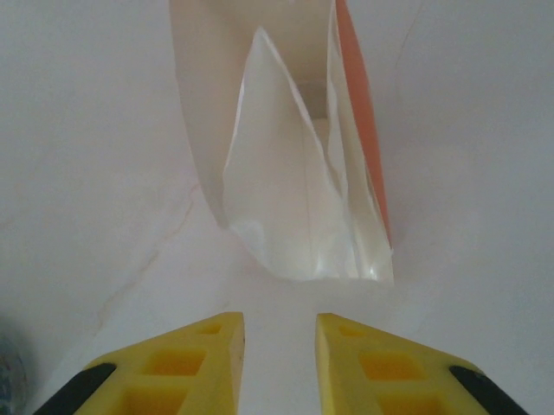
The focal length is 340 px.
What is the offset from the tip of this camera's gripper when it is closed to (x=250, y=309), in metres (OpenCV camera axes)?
(-0.018, 0.034, 0.132)

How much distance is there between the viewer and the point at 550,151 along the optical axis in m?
0.200

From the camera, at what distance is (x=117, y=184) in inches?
9.57

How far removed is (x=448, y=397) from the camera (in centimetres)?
5.5

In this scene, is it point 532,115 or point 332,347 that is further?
point 532,115

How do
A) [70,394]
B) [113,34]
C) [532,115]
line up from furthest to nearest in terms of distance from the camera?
[113,34], [532,115], [70,394]

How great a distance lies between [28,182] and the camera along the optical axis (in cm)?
25.5

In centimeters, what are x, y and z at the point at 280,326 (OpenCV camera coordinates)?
(0.4, 7.8, 22.3)

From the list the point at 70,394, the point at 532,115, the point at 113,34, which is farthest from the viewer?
the point at 113,34

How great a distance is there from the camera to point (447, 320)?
0.207m

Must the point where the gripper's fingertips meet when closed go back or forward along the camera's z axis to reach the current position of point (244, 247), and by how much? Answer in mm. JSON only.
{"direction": "forward", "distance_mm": 134}

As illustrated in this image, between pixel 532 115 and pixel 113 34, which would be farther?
pixel 113 34

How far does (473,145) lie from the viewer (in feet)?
0.677

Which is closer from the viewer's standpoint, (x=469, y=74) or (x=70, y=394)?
(x=70, y=394)

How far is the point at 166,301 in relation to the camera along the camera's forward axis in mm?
235

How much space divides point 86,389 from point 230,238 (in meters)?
0.173

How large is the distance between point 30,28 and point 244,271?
24.6 centimetres

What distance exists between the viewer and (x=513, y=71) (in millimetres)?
204

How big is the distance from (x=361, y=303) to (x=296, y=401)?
0.077m

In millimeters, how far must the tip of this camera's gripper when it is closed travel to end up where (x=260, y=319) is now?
138

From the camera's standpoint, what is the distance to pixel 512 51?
204 millimetres

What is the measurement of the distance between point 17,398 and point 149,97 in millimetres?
228

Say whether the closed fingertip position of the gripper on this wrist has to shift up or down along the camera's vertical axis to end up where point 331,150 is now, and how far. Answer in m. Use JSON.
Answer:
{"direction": "up", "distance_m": 0.053}

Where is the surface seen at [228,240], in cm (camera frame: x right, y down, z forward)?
(-3.2, 2.2, 22.9)

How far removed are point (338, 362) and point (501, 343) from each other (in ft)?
0.622

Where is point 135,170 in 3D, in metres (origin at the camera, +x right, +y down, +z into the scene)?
(-0.099, -0.026, 0.241)
